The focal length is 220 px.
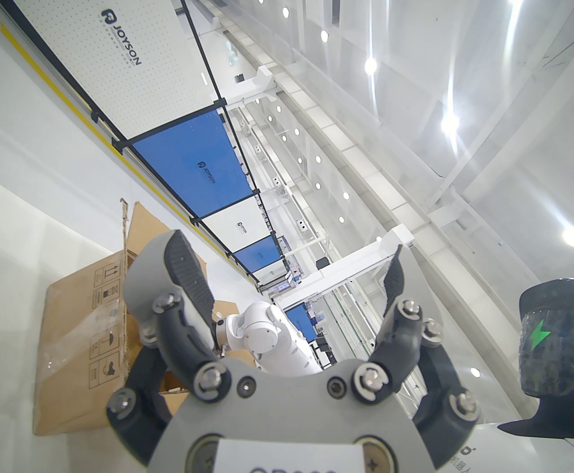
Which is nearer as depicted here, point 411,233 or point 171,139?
point 171,139

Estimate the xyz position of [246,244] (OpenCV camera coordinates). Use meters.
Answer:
(-0.972, 0.170, 4.624)

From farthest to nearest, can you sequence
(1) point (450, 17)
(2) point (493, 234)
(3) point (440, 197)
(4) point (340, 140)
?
(4) point (340, 140), (3) point (440, 197), (2) point (493, 234), (1) point (450, 17)

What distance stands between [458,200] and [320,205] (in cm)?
559.0

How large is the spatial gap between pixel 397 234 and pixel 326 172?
4.490m

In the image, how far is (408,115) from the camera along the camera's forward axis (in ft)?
19.665

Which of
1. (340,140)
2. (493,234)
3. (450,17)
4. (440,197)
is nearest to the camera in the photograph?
(450,17)

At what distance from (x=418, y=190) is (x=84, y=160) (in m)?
8.260

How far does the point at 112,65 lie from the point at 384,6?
6.162 m

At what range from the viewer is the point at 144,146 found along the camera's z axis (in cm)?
224.3

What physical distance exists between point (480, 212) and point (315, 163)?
6.972 metres

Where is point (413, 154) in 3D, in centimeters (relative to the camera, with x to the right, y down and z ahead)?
(377.1, -256.0, 655.6)

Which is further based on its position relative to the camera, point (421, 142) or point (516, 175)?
point (421, 142)

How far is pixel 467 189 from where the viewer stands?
5.717 metres

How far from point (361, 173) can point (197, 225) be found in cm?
668.3

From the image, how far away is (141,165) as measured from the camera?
2420 millimetres

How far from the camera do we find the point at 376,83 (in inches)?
247.48

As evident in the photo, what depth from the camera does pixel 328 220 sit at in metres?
10.227

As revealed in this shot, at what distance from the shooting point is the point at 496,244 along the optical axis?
5.761 metres

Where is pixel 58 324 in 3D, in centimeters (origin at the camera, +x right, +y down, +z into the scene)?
(-36.2, 13.7, 30.5)

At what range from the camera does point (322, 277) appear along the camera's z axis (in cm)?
782.8

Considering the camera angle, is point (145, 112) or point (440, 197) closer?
point (145, 112)

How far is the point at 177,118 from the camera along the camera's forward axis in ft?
7.063
